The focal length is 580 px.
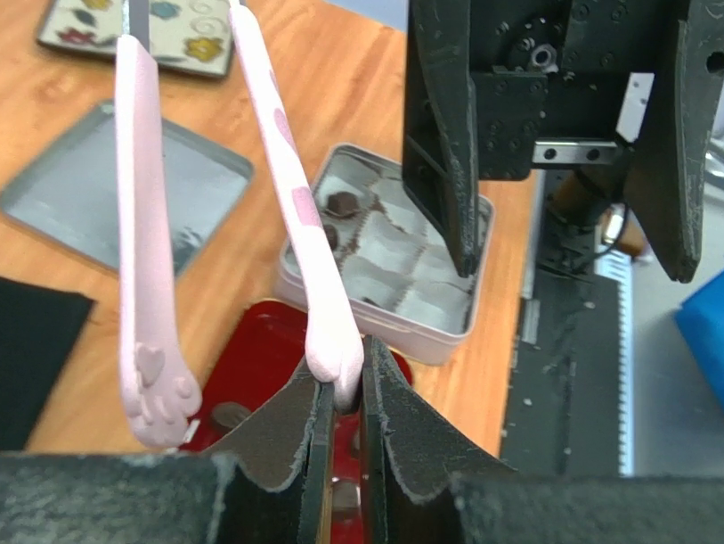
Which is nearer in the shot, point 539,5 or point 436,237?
point 539,5

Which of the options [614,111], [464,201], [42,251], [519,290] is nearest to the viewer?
[464,201]

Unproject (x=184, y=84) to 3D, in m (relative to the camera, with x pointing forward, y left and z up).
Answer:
(0.674, 0.207, 0.219)

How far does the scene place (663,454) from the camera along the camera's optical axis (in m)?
0.55

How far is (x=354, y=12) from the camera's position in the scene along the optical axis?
33.22 inches

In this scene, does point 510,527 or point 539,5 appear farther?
point 539,5

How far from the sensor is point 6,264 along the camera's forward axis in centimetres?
49.4

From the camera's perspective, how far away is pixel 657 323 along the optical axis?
2.118ft

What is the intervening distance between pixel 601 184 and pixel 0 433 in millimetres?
598

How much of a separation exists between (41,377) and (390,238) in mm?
333

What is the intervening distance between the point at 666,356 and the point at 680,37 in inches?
19.28

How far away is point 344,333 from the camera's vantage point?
0.12m

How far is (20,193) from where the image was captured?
53.6 cm

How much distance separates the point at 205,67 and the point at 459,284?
391 millimetres

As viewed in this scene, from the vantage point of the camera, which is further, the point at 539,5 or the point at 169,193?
the point at 169,193

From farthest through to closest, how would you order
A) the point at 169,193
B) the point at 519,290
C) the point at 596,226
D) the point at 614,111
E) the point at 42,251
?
the point at 596,226
the point at 519,290
the point at 169,193
the point at 42,251
the point at 614,111

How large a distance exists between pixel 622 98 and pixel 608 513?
0.26 metres

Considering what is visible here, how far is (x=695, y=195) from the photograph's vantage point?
0.21m

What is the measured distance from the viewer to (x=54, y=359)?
1.476ft

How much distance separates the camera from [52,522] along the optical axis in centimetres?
3.1

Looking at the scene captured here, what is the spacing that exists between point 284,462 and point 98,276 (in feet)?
1.62

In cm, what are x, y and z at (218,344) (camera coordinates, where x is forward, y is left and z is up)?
(50.4, 12.6, -6.4)

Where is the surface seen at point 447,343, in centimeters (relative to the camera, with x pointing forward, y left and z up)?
(51.6, -7.6, -6.4)
